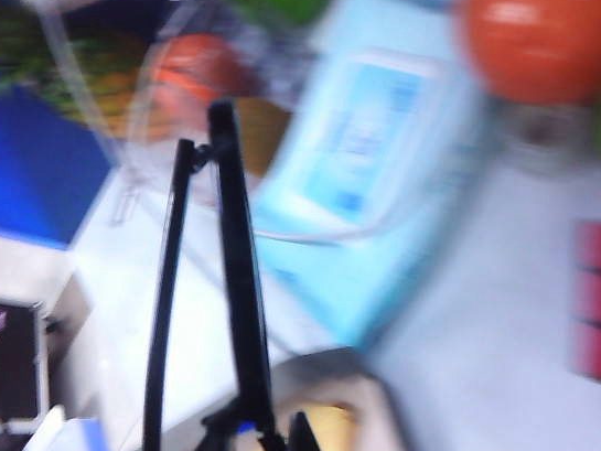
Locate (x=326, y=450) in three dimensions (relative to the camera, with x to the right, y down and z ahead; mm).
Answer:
(15, 126, 282)

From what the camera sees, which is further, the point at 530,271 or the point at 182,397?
the point at 182,397

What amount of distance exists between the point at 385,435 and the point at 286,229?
13.0cm

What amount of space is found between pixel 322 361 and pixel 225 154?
169 millimetres

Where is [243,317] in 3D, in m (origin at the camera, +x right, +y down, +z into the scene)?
(-0.011, 0.017, 0.095)

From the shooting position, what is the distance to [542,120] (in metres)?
0.251

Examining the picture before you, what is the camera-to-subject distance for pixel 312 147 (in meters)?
0.314

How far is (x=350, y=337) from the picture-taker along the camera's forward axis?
275 mm

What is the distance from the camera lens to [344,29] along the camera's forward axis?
12.67 inches

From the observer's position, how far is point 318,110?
1.045 feet

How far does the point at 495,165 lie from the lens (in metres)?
0.275

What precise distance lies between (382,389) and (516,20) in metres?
0.199

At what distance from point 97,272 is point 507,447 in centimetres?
44.7

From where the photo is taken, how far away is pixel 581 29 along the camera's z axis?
7.10 inches

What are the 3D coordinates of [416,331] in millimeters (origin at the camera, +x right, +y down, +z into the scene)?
(65, 60, 282)

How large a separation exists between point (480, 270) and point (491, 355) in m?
0.044

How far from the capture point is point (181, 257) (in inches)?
17.83

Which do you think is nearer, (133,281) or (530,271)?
(530,271)

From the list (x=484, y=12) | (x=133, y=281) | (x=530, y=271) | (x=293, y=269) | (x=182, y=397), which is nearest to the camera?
(x=484, y=12)

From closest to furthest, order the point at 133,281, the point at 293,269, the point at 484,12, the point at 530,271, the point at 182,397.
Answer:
the point at 484,12, the point at 530,271, the point at 293,269, the point at 182,397, the point at 133,281

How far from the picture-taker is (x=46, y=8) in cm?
40.7

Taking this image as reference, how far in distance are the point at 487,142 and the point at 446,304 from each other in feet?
0.297

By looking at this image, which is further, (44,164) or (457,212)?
(44,164)
